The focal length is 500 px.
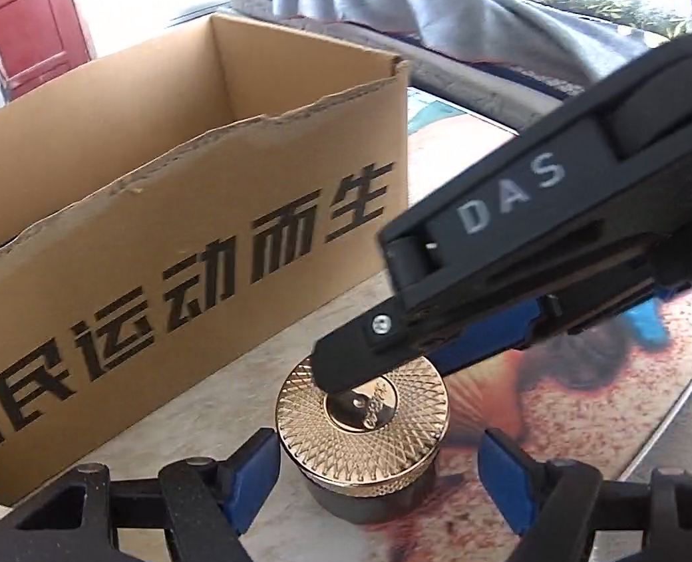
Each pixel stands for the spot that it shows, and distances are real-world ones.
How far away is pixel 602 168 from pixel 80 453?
0.211 m

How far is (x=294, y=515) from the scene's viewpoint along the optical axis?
0.553 feet

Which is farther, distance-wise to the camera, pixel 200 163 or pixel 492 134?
pixel 492 134

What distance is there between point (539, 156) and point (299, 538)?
0.499 feet

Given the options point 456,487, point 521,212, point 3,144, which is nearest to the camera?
point 521,212

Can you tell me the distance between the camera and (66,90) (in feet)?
0.942

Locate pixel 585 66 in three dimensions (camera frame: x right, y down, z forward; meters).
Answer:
(0.208, -0.196, 0.377)

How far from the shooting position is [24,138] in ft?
0.927

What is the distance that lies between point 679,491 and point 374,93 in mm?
162

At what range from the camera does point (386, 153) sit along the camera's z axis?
20.1 centimetres

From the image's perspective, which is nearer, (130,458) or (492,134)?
(130,458)

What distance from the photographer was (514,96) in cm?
46.5

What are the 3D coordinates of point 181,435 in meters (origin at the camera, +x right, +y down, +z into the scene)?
(-0.071, 0.065, 0.198)

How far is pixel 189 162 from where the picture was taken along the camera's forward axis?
14.9 cm

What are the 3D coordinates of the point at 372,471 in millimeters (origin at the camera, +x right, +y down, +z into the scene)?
(7, 53, 130)

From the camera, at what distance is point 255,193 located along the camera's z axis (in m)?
0.172

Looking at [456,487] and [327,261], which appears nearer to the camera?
[456,487]

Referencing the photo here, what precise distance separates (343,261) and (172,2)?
2033mm

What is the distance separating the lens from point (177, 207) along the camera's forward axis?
15.5 cm

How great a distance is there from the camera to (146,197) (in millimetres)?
146

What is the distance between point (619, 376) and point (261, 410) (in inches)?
6.24

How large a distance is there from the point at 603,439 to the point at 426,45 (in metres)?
0.504

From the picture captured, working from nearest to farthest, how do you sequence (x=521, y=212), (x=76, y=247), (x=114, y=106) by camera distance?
(x=521, y=212) → (x=76, y=247) → (x=114, y=106)
